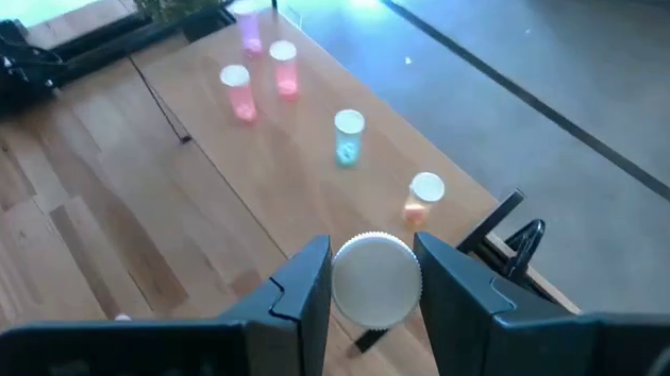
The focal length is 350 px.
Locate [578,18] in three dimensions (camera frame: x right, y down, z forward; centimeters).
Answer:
(151.4, -105.7, 209.1)

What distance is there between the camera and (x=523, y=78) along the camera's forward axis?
5.976ft

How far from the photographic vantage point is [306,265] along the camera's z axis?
0.283ft

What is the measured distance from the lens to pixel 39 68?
571mm

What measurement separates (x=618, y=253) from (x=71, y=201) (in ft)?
5.788

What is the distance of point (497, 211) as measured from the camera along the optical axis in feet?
0.989

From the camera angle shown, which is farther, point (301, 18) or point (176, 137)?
point (301, 18)

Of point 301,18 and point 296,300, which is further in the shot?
point 301,18

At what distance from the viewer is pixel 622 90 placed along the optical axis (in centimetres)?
181.8

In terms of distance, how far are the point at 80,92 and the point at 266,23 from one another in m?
0.365

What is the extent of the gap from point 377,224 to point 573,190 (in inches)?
60.60

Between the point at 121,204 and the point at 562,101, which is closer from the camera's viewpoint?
the point at 121,204

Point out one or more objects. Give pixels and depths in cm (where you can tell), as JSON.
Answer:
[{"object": "orange bottle", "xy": [423, 197], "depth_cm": 27.5}, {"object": "pale green bottle", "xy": [349, 135], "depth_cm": 30.7}, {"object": "pale cap", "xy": [375, 278]}, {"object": "pink bottle", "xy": [251, 28], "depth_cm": 40.4}]

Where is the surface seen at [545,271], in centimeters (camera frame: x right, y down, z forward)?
(81.2, 32.3, 130.1)

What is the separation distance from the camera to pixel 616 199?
4.840ft

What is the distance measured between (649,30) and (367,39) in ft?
5.837

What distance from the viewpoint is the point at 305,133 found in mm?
380

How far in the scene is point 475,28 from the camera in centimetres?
199.5
